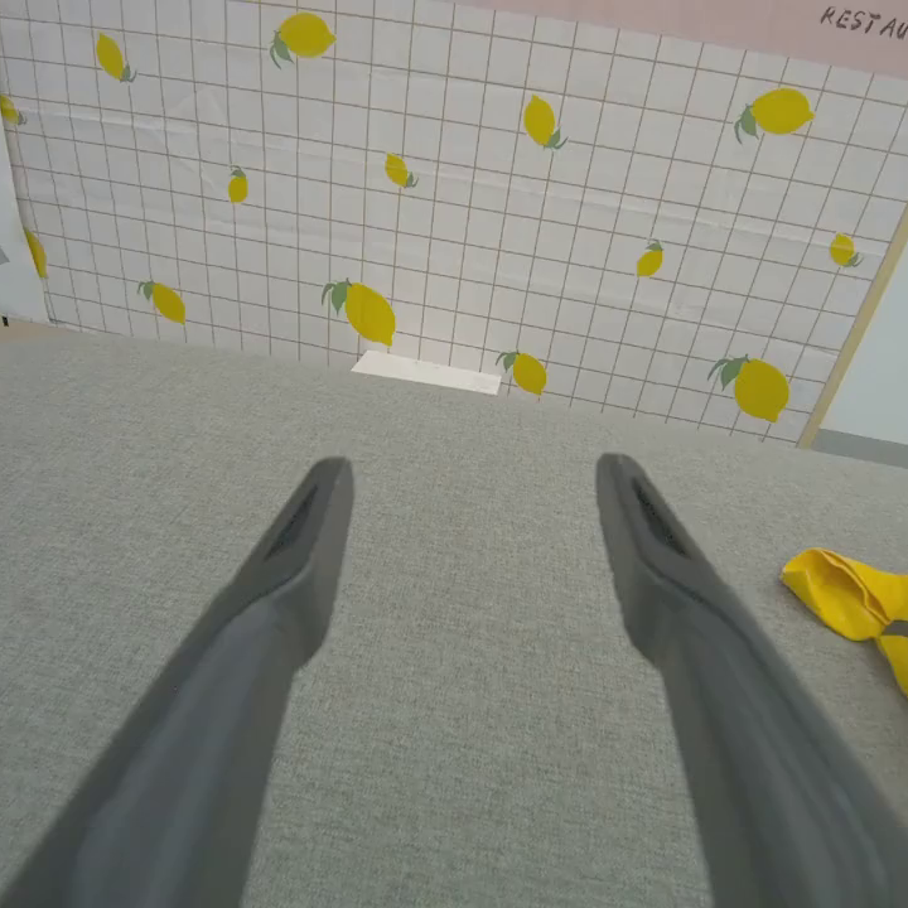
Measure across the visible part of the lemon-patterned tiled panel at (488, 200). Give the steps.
Real span ~ 121.5 cm
Endpoints: (16, 123), (879, 264)
Apparent span = sqrt((879 - 16)**2 + (264 - 123)**2) = 874 px
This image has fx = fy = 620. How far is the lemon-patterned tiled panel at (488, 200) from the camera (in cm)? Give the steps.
Depth = focal length * real span / apparent span = 620 * 121.5 / 874 = 86.2 cm
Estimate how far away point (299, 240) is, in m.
0.899
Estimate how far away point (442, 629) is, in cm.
23.5
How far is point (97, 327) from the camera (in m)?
1.022
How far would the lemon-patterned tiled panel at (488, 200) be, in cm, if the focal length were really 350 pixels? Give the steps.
Depth = focal length * real span / apparent span = 350 * 121.5 / 874 = 48.7 cm
